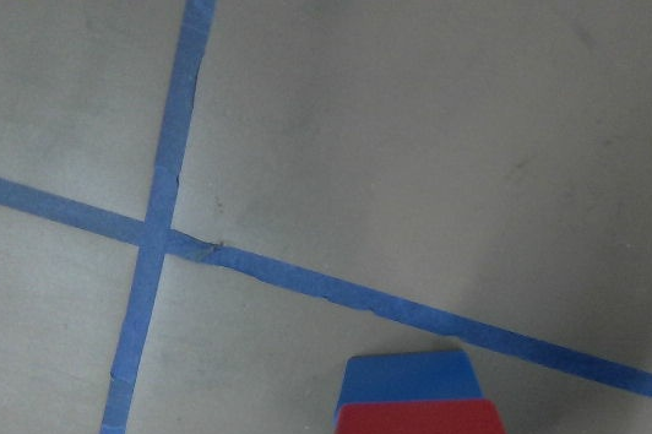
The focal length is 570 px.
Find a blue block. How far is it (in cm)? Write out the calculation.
Location: (418, 375)
Opposite edges: (343, 387), (471, 370)
Size in the image = sqrt((471 - 343)^2 + (387 - 370)^2) = 129 px
Real size ≈ 4.7 cm
Distance = focal length * real size / size in the image = 570 * 4.7 / 129 = 20.8 cm
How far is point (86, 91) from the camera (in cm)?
20.4
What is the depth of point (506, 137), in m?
0.206
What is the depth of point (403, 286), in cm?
22.1
